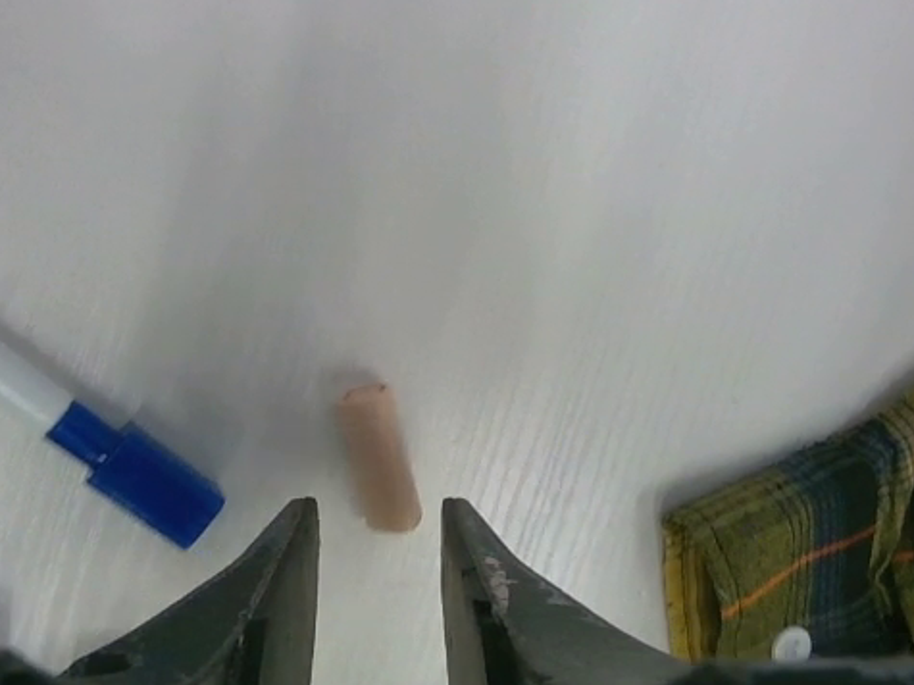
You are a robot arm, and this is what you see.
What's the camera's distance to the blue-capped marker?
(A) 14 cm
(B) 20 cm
(A) 14 cm
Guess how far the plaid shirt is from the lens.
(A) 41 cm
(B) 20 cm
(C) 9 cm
(B) 20 cm
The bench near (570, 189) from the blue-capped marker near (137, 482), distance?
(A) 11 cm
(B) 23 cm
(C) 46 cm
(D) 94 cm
(A) 11 cm
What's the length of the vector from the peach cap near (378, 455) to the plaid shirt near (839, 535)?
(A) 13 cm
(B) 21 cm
(A) 13 cm
